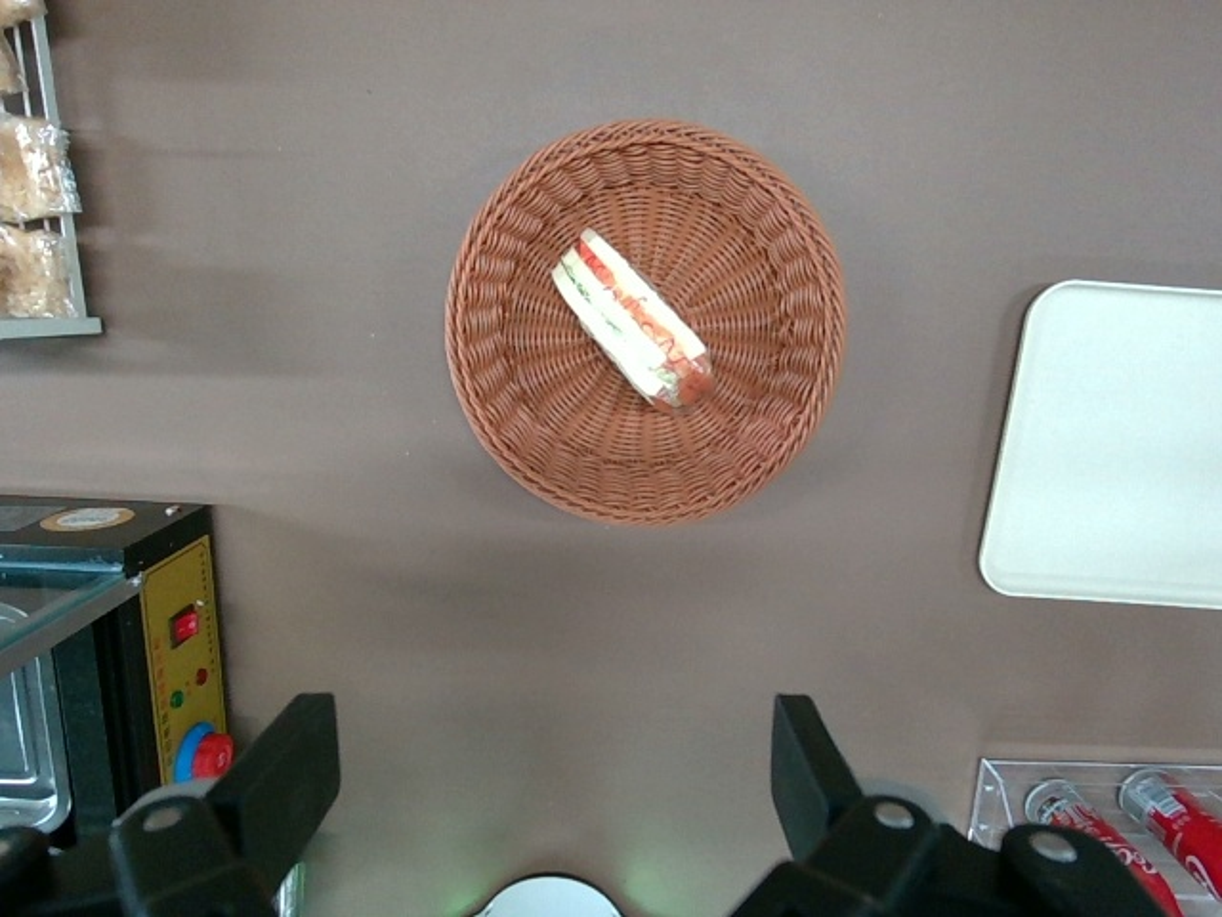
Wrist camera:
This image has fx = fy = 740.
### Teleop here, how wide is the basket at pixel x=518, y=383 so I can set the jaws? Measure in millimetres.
My estimate is 289 millimetres.

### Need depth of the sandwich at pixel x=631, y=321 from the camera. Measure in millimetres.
496 millimetres from the camera.

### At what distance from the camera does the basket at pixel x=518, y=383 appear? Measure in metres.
It's 0.590 metres away.

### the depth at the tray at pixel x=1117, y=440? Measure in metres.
I'd say 0.609 metres.

